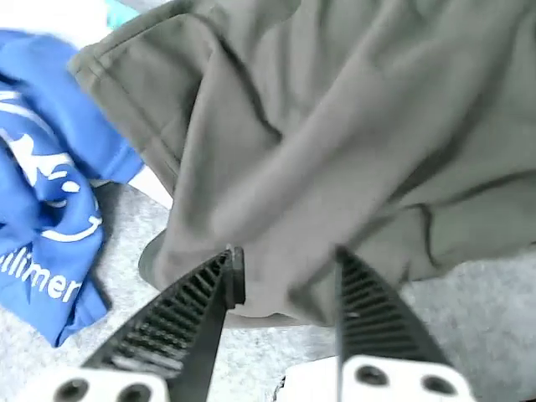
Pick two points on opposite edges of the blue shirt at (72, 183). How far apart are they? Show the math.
True size ≈ 20.5 cm
Endpoints: (72, 44), (72, 334)
Size in the image = 334 - 44 = 290 px
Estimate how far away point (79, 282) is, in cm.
26.2
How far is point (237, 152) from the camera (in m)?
0.242
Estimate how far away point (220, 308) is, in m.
0.113
